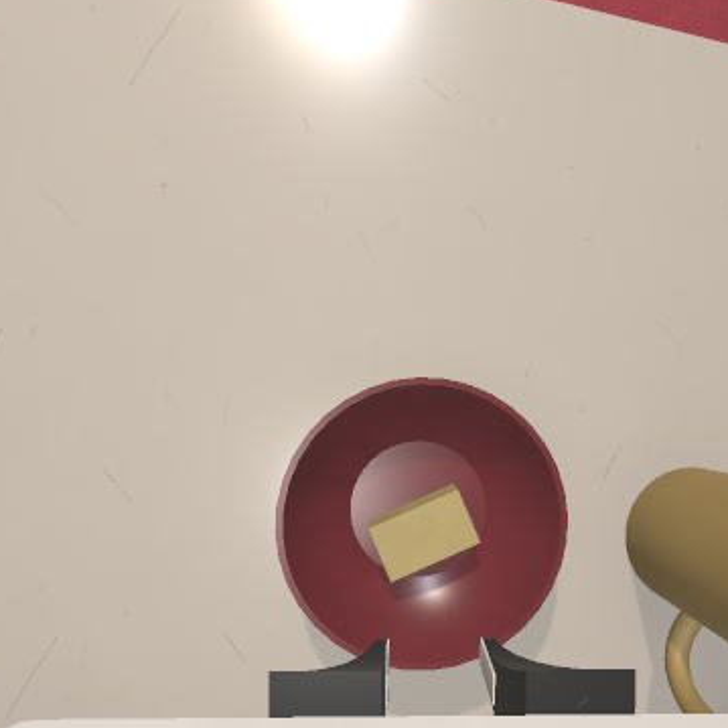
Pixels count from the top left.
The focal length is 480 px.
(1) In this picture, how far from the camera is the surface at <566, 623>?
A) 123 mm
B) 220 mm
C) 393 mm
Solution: B
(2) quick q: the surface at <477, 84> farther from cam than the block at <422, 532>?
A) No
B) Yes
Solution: B
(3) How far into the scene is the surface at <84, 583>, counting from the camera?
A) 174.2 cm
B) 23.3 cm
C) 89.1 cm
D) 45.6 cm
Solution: B
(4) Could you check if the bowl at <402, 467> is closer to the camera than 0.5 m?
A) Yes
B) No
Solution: A
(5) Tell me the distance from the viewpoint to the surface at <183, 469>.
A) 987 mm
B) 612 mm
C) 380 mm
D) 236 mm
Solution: D
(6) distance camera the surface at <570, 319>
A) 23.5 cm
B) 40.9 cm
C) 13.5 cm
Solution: A
